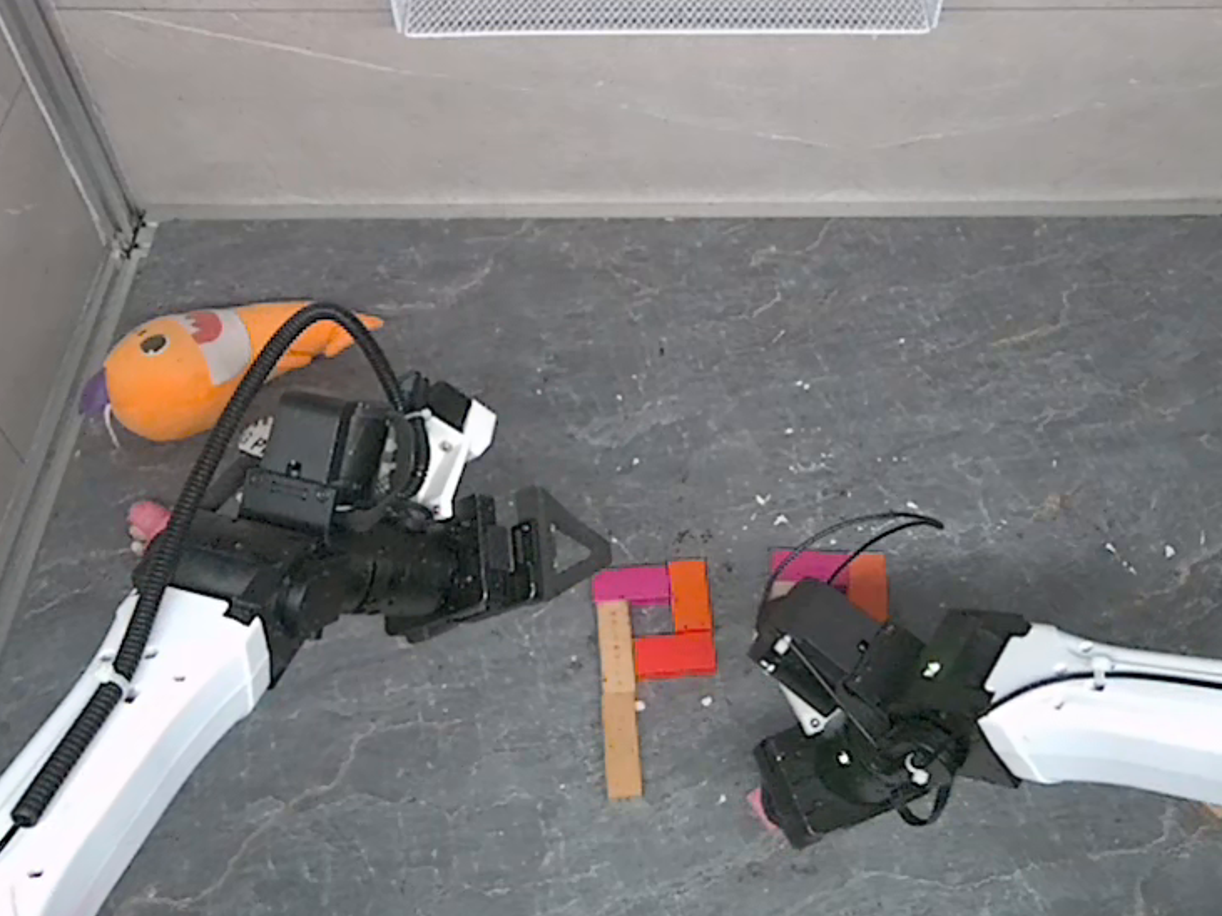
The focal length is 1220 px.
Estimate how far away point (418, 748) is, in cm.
89.3
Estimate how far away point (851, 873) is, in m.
0.837
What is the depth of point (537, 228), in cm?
121.8
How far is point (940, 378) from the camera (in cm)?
110.2
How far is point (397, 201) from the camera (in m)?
1.267
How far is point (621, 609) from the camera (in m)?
0.946
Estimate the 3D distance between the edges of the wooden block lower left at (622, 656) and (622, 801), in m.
0.101
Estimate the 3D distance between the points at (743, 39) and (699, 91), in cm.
7.2
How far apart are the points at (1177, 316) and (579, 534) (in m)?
0.697
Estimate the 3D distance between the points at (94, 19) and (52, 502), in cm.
43.0
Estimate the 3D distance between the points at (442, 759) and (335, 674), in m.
0.108
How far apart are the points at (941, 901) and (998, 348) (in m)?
0.491
